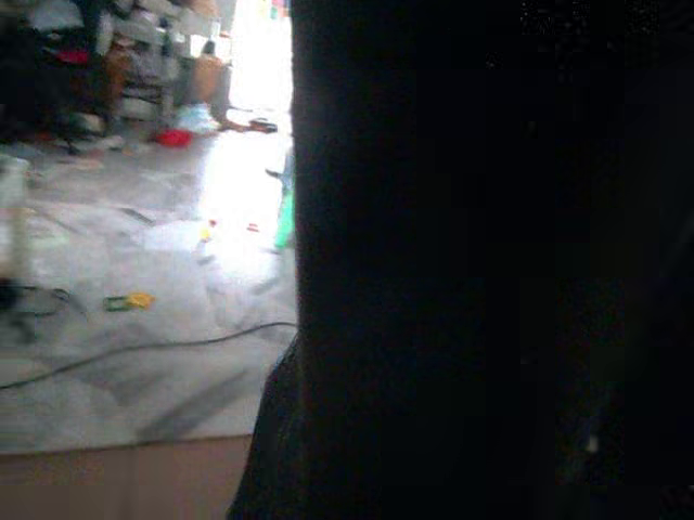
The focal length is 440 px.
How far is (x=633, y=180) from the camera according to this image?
0.06 meters

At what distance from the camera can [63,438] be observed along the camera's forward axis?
940 millimetres

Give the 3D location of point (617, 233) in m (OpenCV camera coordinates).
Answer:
(0.034, -0.002, 0.056)

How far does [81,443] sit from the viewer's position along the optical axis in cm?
93.7

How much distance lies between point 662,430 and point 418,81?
5.6 centimetres

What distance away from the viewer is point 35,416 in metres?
0.97

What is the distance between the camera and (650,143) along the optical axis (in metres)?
0.05

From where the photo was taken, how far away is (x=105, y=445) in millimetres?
943

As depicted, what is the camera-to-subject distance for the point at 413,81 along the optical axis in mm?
52

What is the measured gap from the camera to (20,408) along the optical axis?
0.98 metres

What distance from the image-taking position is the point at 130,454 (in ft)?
3.08

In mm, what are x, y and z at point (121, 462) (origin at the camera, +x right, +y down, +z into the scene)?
(-468, 435, 921)

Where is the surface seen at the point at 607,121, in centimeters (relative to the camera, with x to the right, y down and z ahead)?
(3.1, -1.6, 5.3)
